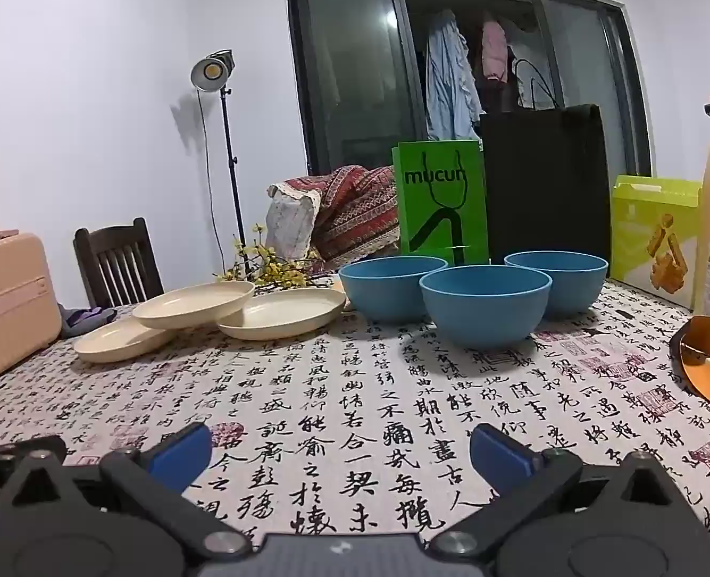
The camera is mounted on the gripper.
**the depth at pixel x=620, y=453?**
Close to 218 mm.

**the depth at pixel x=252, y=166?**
Close to 2055 mm.

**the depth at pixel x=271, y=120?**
Close to 2056 mm.

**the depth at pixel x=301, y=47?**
Close to 2053 mm.

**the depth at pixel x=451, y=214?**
Close to 794 mm.

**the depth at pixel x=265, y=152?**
Close to 2073 mm.

